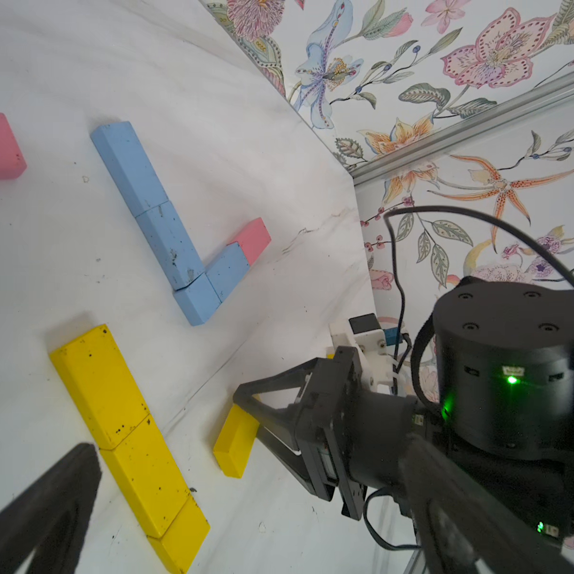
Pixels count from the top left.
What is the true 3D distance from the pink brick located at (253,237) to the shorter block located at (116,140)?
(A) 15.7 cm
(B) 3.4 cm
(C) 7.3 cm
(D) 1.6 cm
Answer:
(A)
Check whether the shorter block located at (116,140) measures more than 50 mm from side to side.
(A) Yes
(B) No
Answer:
(B)
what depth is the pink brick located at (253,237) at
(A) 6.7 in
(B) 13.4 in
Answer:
(B)
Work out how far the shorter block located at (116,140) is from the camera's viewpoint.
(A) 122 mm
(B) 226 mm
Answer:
(B)
